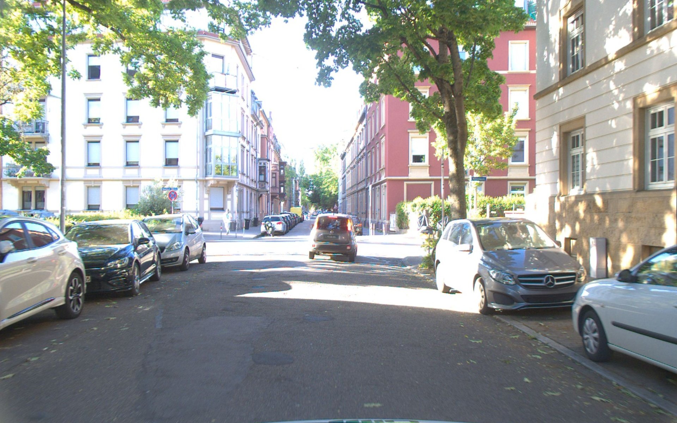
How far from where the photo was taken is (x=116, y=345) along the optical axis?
21.9ft

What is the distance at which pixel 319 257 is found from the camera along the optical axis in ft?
67.1

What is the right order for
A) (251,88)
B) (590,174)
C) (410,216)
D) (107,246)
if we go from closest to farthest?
(107,246) → (590,174) → (410,216) → (251,88)

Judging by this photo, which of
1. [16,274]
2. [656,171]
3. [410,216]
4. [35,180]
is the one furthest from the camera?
[35,180]

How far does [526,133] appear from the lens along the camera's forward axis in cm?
4155

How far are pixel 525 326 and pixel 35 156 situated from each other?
39670 mm

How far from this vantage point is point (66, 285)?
27.3 feet

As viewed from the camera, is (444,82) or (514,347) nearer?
(514,347)

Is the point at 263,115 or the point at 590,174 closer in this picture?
the point at 590,174

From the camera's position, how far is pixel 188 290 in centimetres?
1167

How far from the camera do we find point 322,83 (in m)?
16.8

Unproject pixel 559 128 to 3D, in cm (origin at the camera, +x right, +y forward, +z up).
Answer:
(626, 1653, 221)

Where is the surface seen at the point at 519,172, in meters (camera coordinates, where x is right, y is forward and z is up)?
(12.79, 41.60, 2.47)

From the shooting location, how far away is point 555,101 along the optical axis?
55.3 feet

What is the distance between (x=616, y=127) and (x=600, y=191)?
1598 millimetres

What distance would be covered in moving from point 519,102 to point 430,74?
27.9m

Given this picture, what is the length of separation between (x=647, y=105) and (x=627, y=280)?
7.91 meters

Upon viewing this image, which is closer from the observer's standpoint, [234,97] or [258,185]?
[234,97]

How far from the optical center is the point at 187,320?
807 centimetres

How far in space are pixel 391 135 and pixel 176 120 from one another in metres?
17.0

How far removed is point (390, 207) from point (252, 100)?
980 inches

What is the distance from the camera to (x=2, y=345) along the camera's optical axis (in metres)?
6.72

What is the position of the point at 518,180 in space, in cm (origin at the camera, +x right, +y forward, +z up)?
(1273, 4160, 193)
